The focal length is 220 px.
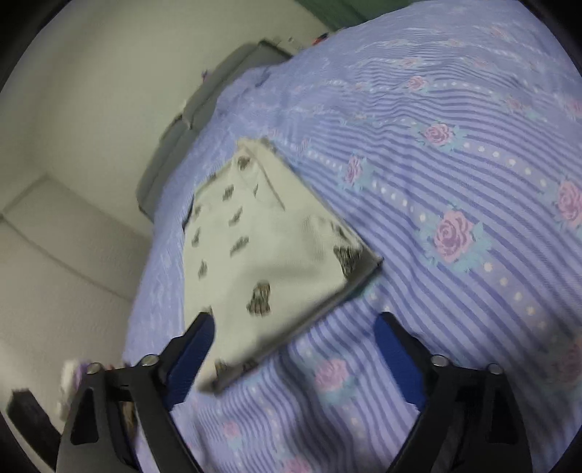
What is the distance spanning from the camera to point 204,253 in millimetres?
225

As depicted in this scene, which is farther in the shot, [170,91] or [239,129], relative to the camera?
[170,91]

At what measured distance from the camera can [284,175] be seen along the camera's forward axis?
18.3cm

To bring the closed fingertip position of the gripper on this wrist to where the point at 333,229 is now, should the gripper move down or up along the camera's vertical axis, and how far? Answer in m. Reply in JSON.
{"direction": "up", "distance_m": 0.048}

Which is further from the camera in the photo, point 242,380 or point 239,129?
point 239,129

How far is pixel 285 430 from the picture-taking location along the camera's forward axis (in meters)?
0.099

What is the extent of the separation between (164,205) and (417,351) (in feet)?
5.626

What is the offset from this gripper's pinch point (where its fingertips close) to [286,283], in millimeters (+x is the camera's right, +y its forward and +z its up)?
(-5, 3, 17)

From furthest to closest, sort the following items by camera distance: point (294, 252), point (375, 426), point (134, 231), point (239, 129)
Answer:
point (134, 231) → point (239, 129) → point (294, 252) → point (375, 426)

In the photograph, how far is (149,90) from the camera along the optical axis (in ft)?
4.425

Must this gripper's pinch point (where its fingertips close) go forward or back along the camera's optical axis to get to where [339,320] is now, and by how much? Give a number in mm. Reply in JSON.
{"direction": "back", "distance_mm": 20}

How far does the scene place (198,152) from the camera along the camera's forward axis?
1.193 m

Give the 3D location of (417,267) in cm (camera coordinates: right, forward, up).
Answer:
(5.6, 9.0, -0.8)

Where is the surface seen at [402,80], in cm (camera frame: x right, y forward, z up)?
(9.6, 13.7, 15.0)

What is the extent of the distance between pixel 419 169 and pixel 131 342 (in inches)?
30.22

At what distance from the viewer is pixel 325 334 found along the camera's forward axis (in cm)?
11.0

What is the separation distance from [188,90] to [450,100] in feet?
7.270

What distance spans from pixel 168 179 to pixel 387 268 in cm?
200.2

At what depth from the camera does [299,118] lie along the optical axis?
0.243 meters

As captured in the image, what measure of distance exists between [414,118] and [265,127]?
272 mm

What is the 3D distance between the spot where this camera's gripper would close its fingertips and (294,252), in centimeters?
3.6

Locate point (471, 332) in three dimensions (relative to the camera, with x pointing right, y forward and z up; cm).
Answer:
(6.8, 6.2, -3.2)

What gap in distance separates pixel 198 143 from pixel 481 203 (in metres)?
1.625

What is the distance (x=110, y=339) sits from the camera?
1.173 metres

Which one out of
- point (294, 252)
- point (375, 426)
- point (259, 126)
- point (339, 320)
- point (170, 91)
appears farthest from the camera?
point (170, 91)

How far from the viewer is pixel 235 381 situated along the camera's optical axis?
0.467 feet
